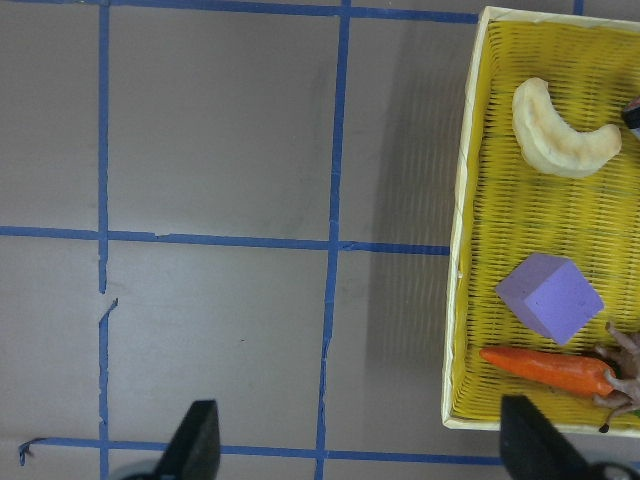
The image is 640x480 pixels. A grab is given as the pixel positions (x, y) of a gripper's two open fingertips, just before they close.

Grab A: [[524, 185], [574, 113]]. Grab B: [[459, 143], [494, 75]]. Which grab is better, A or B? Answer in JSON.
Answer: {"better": "A", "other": "misses"}

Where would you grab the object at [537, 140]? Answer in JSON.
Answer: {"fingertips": [[530, 181], [568, 115]]}

